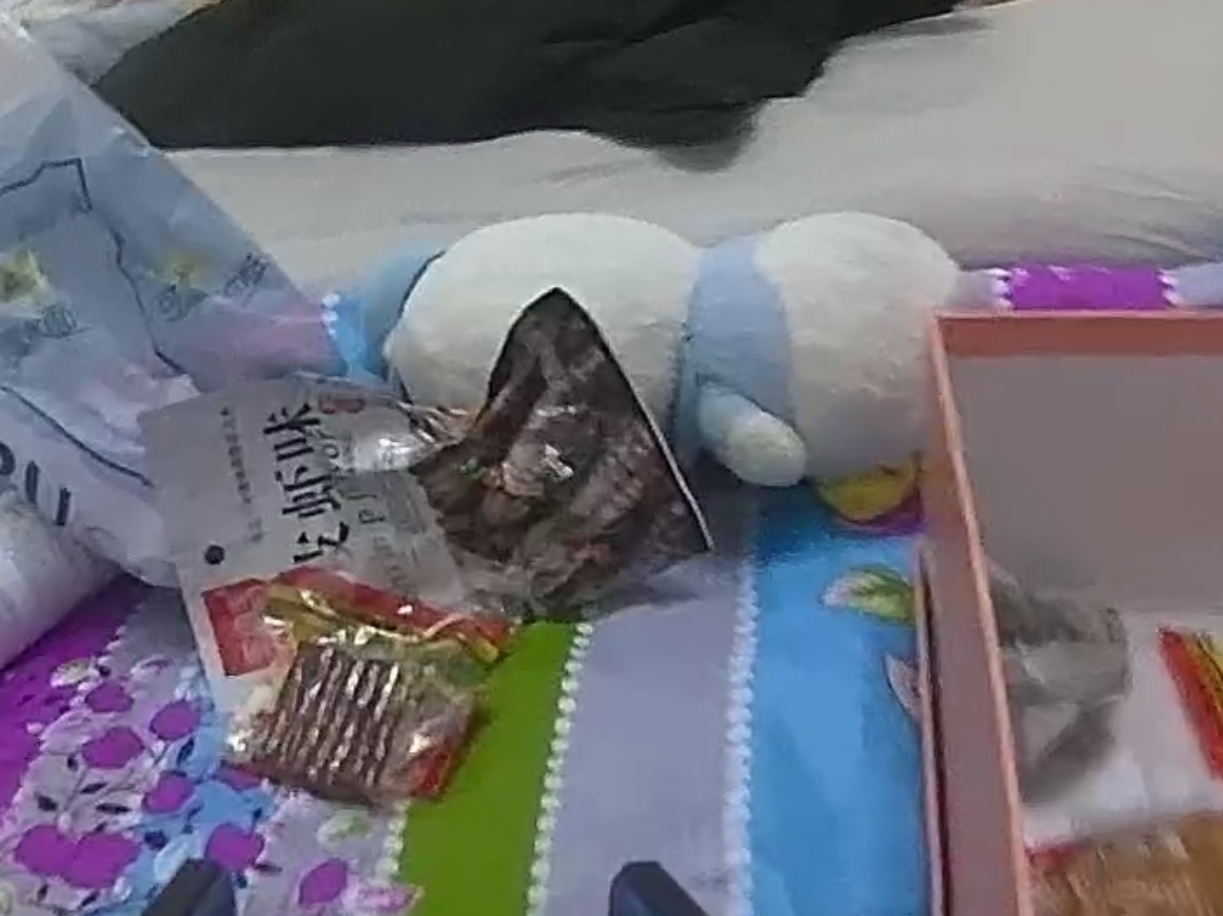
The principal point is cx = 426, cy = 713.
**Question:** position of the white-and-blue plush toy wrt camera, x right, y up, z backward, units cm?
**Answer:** 10.7, 8.7, -45.6

